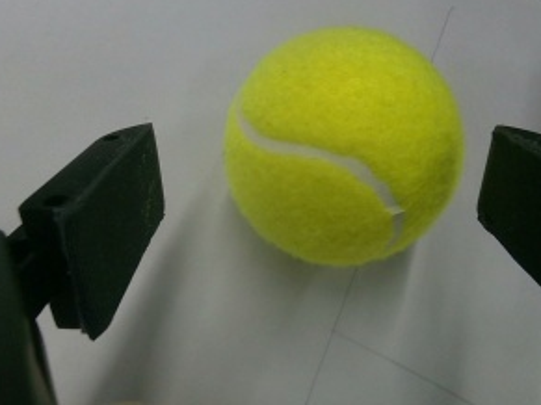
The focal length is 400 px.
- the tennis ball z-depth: 8.7 cm.
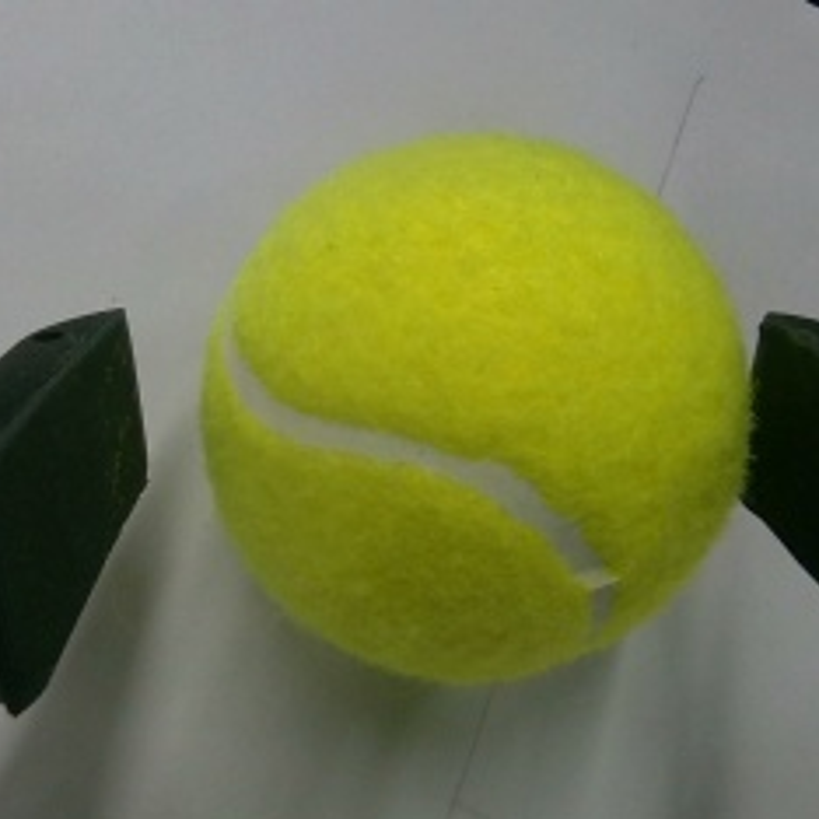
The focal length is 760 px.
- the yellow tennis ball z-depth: 6.7 cm.
